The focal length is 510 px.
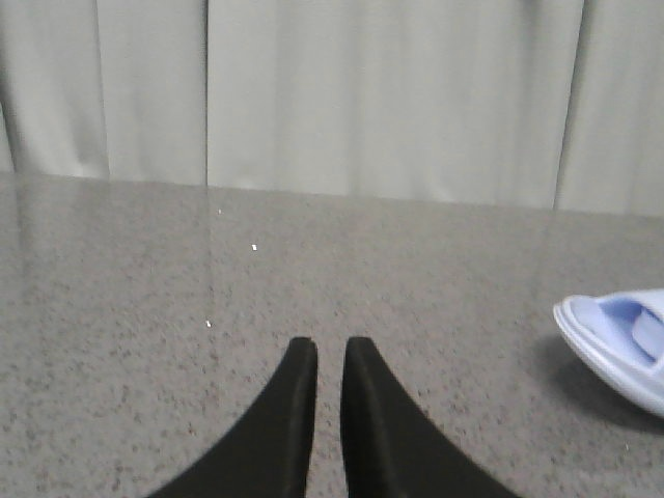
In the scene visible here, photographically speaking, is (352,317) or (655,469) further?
(352,317)

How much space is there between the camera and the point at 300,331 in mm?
332

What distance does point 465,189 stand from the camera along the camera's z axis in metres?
0.647

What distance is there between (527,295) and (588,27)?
358 mm

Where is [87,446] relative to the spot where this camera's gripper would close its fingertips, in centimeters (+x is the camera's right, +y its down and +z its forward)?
(-10.8, 6.4, 11.3)

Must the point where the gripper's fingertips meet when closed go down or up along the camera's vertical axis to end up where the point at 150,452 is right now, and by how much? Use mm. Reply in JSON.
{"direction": "down", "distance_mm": 66}

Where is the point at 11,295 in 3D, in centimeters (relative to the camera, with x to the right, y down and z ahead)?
(-22.0, 4.6, 35.4)

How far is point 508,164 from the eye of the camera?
2.086 feet

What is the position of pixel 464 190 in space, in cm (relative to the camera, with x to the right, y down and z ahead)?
(16.6, -4.8, 64.7)

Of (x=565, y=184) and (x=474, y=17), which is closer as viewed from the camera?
(x=474, y=17)

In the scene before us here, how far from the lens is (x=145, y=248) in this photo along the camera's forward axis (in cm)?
44.4

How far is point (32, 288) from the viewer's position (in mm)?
363

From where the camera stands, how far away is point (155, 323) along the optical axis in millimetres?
330

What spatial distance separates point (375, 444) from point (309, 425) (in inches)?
0.45

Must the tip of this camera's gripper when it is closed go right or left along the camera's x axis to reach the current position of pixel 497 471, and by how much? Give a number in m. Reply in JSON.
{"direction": "right", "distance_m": 0.074}

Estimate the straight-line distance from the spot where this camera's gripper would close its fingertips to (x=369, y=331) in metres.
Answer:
0.225

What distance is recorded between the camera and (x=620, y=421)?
0.882 feet

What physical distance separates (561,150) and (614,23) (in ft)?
0.490

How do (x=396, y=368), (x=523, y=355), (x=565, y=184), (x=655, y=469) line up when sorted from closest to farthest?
(x=655, y=469) < (x=396, y=368) < (x=523, y=355) < (x=565, y=184)

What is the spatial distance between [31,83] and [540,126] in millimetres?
607

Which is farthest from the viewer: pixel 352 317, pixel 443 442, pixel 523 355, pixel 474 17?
pixel 474 17

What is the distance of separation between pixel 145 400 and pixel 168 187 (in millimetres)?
406

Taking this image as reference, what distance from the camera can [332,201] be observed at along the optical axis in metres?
0.615

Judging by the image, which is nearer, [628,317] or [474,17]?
[628,317]

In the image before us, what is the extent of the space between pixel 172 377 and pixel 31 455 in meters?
0.074

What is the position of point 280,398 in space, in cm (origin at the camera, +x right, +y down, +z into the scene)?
(-0.9, 2.8, 8.5)

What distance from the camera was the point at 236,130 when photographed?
617mm
